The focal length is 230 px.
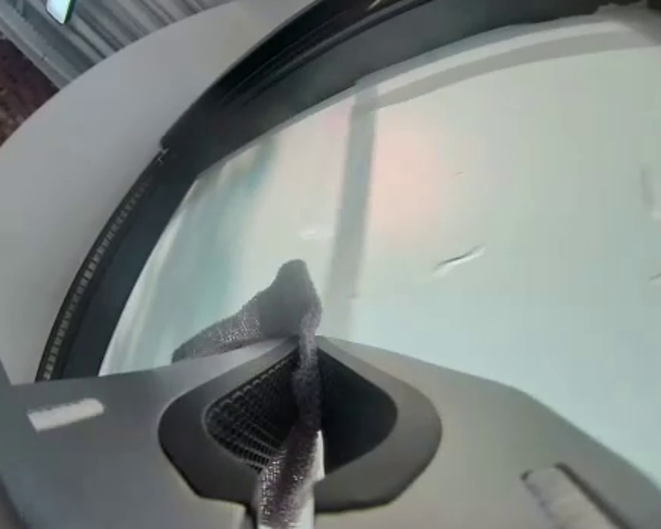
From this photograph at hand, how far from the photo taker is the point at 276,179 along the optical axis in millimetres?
238

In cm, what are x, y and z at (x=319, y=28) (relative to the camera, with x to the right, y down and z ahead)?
(-0.8, -25.3, 17.2)

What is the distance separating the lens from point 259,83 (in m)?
0.24

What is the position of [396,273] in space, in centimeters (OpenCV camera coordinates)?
(3.6, 0.5, 12.4)

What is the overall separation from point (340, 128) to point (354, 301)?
18.9cm

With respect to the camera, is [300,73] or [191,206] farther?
[191,206]

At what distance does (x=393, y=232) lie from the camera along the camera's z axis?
0.14 m

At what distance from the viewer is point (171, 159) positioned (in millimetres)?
385

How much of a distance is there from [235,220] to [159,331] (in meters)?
0.15

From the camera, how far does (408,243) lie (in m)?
0.13

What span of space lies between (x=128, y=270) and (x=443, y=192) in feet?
1.56

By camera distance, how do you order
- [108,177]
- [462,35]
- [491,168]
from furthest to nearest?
1. [108,177]
2. [462,35]
3. [491,168]

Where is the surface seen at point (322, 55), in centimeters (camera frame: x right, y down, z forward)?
(-0.6, -24.4, 20.5)

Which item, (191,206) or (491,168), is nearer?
(491,168)

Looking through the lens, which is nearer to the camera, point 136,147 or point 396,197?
point 396,197

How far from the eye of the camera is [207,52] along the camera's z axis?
52.0 centimetres

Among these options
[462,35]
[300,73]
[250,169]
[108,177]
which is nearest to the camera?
[462,35]

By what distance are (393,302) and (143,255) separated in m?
0.44

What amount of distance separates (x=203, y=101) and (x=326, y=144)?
0.839ft

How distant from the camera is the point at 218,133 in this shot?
1.111 ft

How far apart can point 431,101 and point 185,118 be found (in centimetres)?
40.8

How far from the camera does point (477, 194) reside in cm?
11.7

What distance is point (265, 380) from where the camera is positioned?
0.08 m
